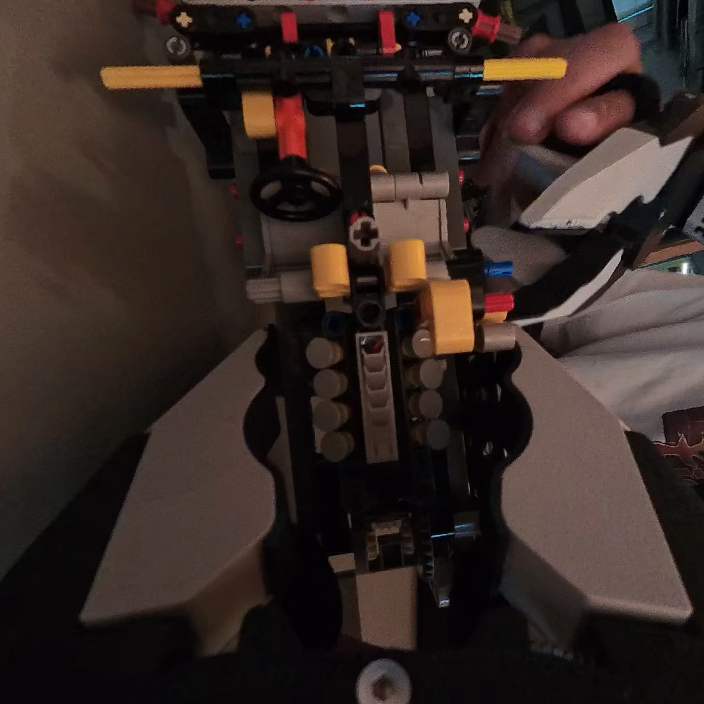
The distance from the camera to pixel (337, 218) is 13.2 cm.
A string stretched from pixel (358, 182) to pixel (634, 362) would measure 35.3 cm.
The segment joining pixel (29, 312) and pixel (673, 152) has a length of 21.3 cm.
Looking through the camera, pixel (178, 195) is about 14.9 cm away.
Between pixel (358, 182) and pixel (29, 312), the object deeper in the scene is pixel (358, 182).
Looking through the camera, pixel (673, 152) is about 16.9 cm away.
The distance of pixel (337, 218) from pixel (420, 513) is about 8.5 cm.
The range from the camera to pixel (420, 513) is 12.5 cm.
